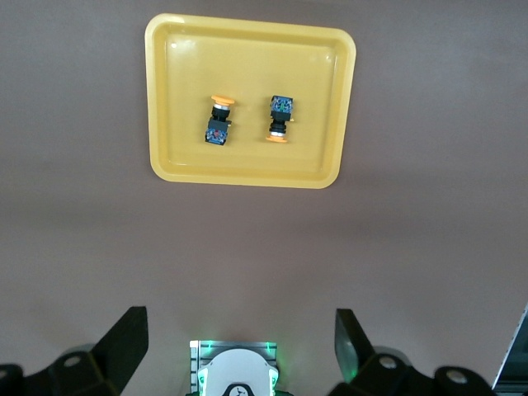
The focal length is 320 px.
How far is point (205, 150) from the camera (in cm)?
58.0
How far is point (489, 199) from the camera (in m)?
0.642
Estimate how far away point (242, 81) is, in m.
0.545
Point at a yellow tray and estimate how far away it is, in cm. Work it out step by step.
Pixel: (200, 57)
Edges: (147, 96), (348, 107)
Apparent size = √((348 − 147)² + (107 − 96)²) = 201 px
Real size ≈ 33.4 cm
Distance = focal length × real size ÷ apparent size = 320 × 33.4 ÷ 201 = 53.2 cm
